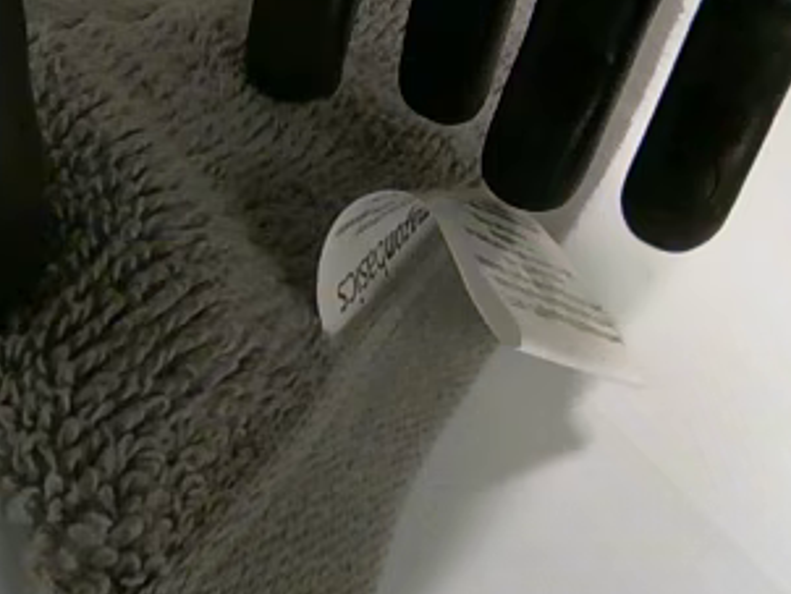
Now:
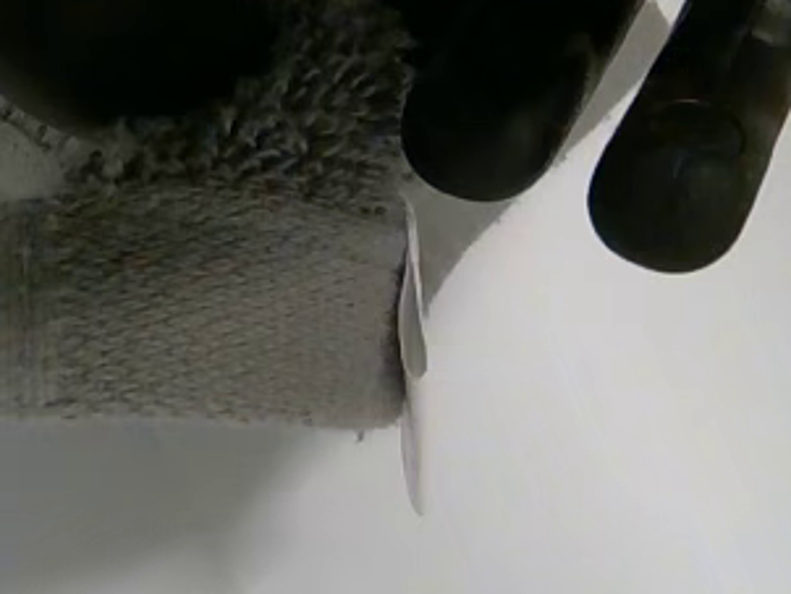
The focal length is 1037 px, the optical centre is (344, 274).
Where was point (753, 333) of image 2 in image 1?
out of view
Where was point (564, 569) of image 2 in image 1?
out of view
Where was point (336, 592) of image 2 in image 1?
out of view
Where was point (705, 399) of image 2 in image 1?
out of view
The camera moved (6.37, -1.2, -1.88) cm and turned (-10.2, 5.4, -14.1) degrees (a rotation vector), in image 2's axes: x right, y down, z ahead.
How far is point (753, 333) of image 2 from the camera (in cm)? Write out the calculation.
In image 1: out of view, so can't triangulate
Depth ≈ 36.3 cm
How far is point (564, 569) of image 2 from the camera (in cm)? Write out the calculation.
In image 1: out of view, so can't triangulate
Depth ≈ 23.9 cm
